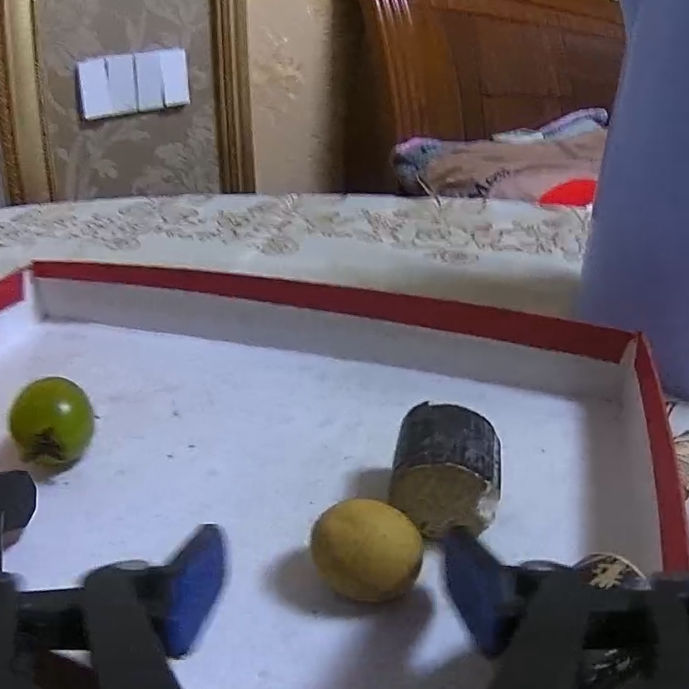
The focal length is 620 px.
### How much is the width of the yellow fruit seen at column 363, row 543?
0.031 meters.

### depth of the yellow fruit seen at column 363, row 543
0.162 meters.

